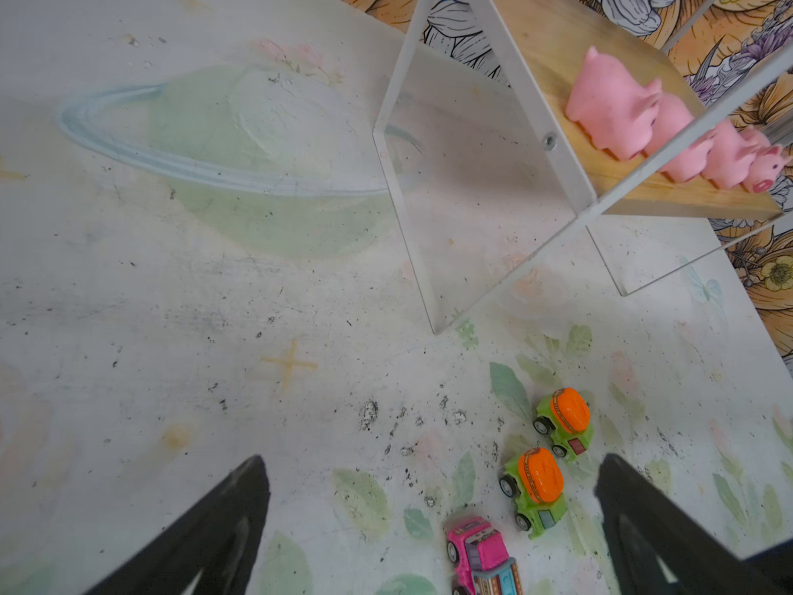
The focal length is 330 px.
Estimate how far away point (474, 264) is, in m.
0.327
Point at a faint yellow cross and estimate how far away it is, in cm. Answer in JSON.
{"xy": [290, 362], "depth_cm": 21.3}
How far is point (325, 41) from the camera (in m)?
0.366
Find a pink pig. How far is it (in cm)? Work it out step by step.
Position in the image: (613, 106)
Endpoints: (573, 86), (652, 125)
Apparent span = √((652 - 573)² + (125 - 86)²) = 88 px
Actual span ≈ 4.0 cm
Distance from the camera = focal length × actual span / apparent span = 330 × 4.0 / 88 = 15.0 cm
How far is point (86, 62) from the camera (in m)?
0.234
